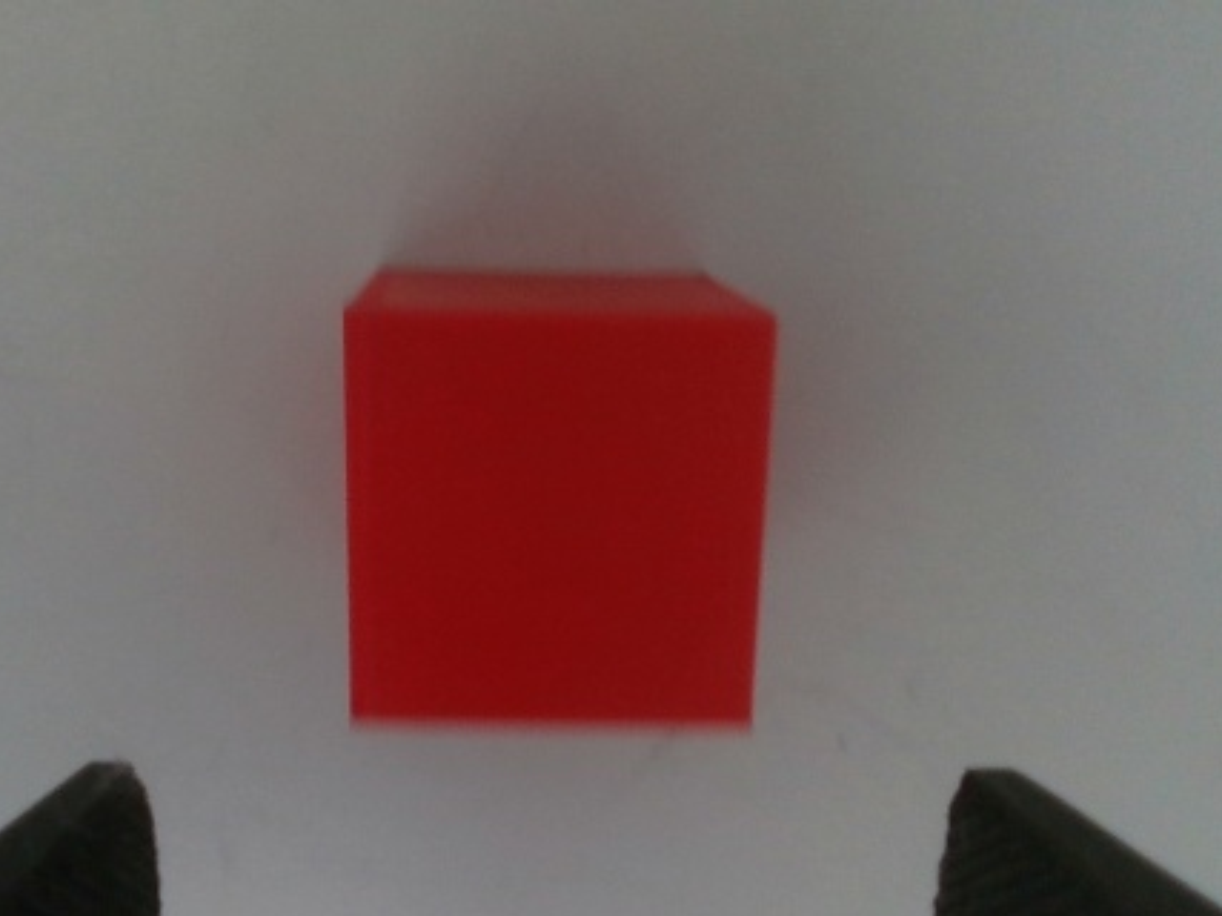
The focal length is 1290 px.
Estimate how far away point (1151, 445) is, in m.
0.199
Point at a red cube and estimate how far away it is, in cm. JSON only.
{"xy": [556, 493], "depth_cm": 14.8}
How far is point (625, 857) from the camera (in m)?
0.217
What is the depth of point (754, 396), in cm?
15.2
